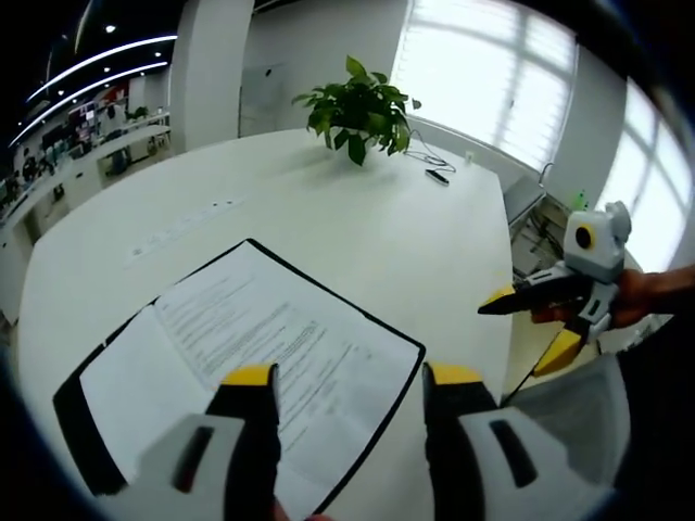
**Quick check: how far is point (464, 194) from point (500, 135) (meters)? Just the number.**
1.602

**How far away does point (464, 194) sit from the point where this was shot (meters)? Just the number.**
0.746

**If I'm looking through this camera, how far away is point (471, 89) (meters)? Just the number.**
1.466

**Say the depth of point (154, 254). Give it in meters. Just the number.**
0.286

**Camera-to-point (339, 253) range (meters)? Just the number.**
0.370

